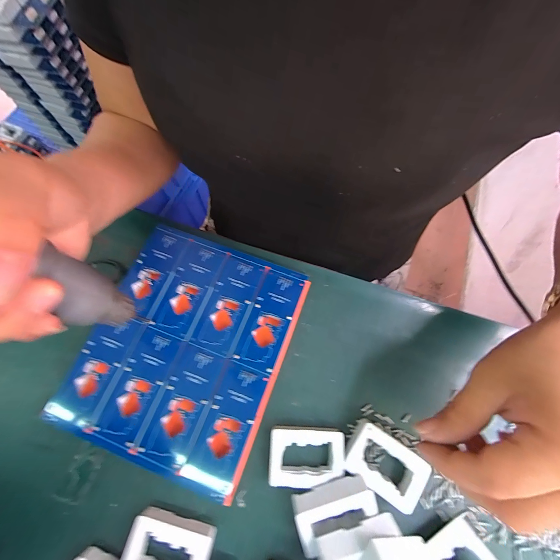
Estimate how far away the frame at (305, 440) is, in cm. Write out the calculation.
Endpoints: (269, 457), (345, 457)
True size ≈ 6.1 cm
Size in pixels = 345 − 269 = 76 px
Focal length ≈ 270 px
Distance = focal length × true size / size in pixels = 270 × 6.1 / 76 = 21.7 cm
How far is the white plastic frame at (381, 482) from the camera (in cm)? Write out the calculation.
Endpoints: (350, 438), (422, 493)
True size ≈ 7.1 cm
Size in pixels = √((422 − 350)² + (493 − 438)²) = 91 px
Distance = focal length × true size / size in pixels = 270 × 7.1 / 91 = 21.1 cm
